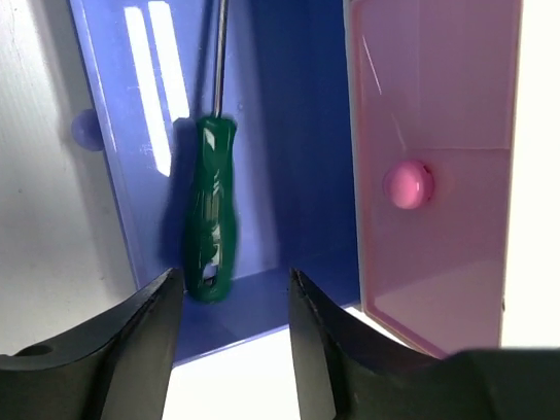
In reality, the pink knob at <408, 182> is 1.8 cm wide.
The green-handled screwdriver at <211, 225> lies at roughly 22.4 cm from the camera.
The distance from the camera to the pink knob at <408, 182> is 15.2 cm.
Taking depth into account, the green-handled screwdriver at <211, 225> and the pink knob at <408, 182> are 10.9 cm apart.
